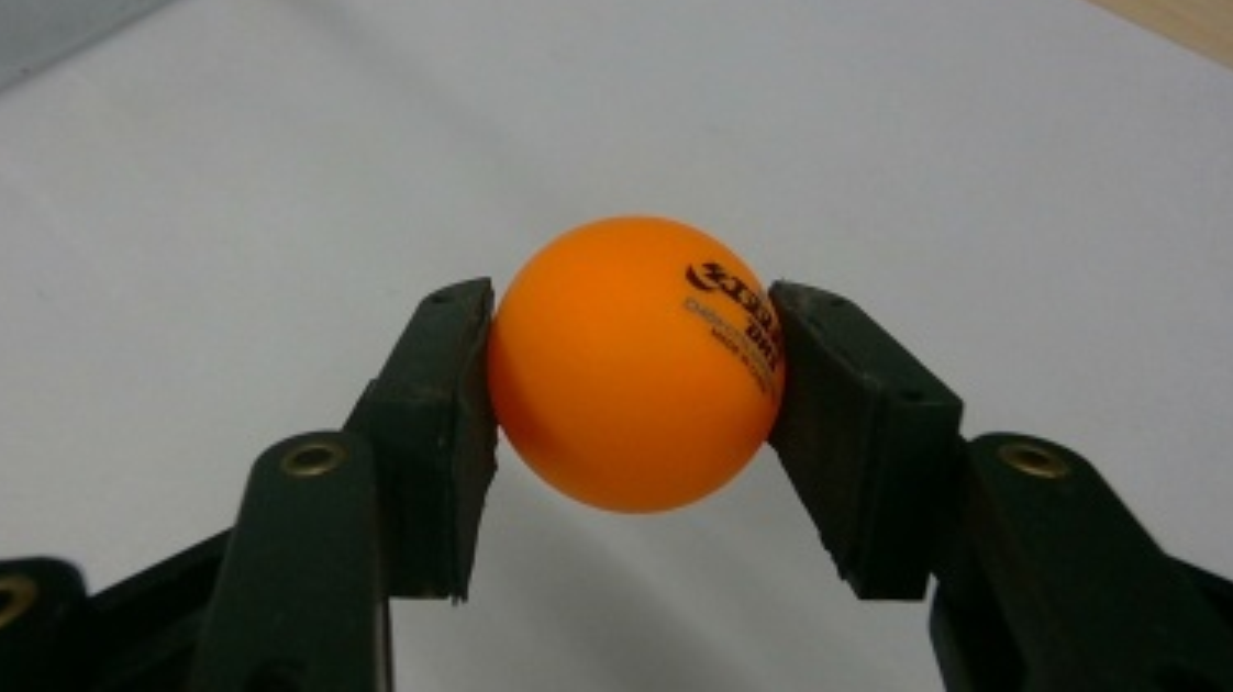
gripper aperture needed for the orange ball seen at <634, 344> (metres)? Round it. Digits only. 0.04
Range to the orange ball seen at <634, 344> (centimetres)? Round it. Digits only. 8
